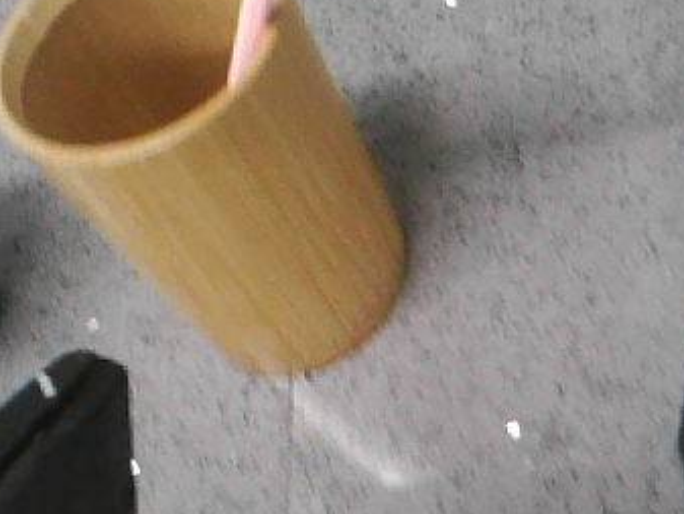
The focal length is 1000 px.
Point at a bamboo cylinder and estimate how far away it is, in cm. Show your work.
Position in the image: (240, 194)
Edge pixels: (116, 244), (315, 49)
Size in the image = √((315 - 116)² + (244 - 49)²) = 279 px
Actual size ≈ 7.5 cm
Distance = focal length · actual size / size in the image = 1000 · 7.5 / 279 = 26.9 cm
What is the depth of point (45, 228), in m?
0.408
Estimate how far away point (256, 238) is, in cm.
27.4
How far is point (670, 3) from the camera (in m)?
0.386
